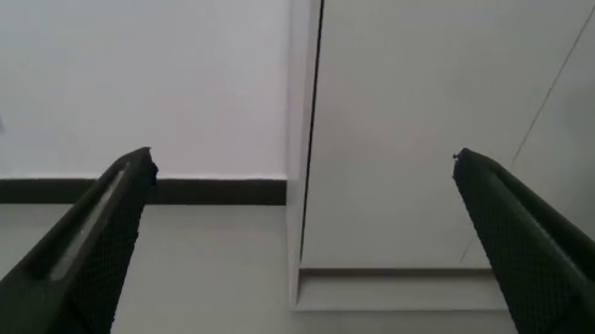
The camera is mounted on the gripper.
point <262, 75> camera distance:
73 centimeters
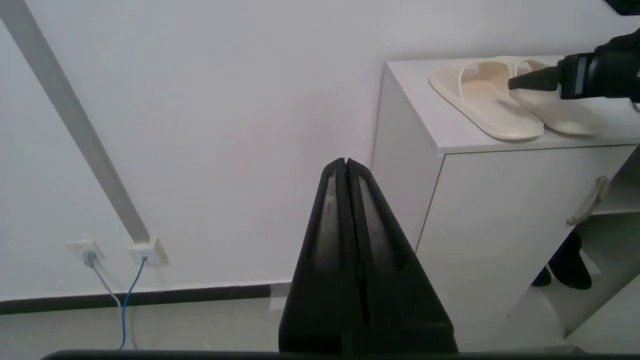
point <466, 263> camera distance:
59 centimeters
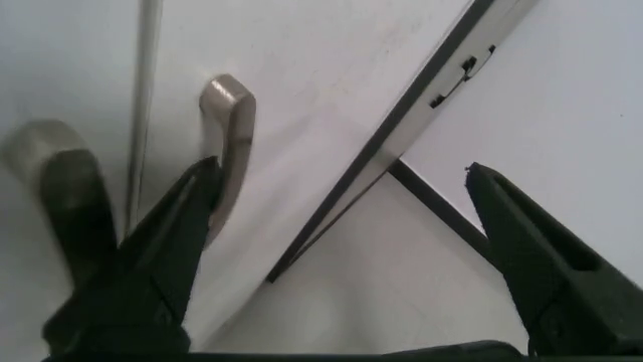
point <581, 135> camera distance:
73 centimeters
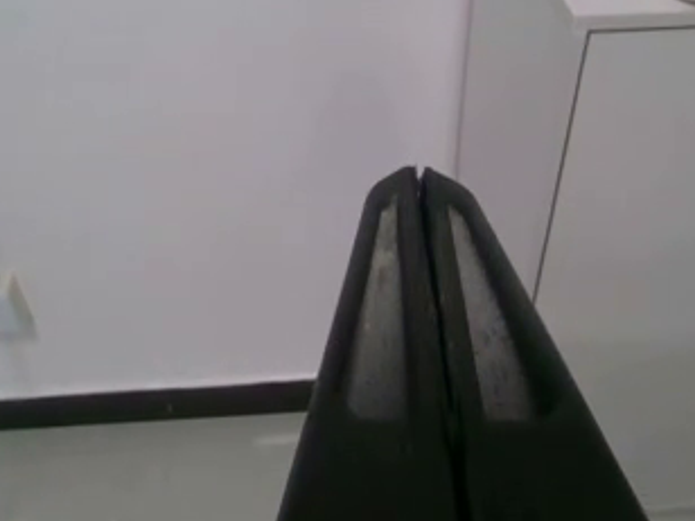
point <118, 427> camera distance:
116 centimeters
